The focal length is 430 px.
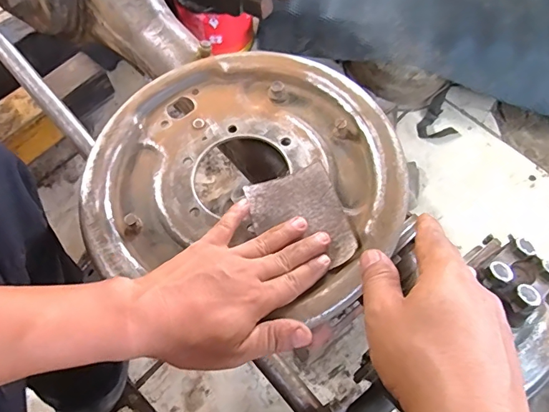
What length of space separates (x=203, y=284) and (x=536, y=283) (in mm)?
264

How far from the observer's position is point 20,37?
0.721 metres

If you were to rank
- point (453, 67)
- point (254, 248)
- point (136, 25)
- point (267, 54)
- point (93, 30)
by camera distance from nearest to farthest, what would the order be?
point (254, 248) → point (267, 54) → point (136, 25) → point (93, 30) → point (453, 67)

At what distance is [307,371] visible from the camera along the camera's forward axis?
69.5 centimetres

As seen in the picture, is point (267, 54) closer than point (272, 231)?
No

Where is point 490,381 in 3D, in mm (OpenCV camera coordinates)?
(94, 76, 188)

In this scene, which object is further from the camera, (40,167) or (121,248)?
(40,167)

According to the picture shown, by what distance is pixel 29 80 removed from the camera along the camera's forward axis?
476 millimetres

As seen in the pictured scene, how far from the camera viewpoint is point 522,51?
2.552ft

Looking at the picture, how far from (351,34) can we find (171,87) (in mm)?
458

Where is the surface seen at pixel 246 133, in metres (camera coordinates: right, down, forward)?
(-0.029, -0.073, 0.440)

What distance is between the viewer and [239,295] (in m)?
0.314

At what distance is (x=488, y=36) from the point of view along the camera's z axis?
2.561 feet

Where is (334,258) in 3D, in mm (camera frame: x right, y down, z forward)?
(51, 45, 374)

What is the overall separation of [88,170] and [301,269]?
0.228 metres

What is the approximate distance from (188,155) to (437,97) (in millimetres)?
604

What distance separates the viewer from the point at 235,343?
301 mm

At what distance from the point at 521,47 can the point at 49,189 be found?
89.4cm

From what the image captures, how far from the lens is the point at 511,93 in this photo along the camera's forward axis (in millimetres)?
783

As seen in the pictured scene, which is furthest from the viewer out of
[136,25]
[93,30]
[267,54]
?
[93,30]

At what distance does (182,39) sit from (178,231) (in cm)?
25.3

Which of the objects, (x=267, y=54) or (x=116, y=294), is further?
(x=267, y=54)

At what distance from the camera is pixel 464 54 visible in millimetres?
771
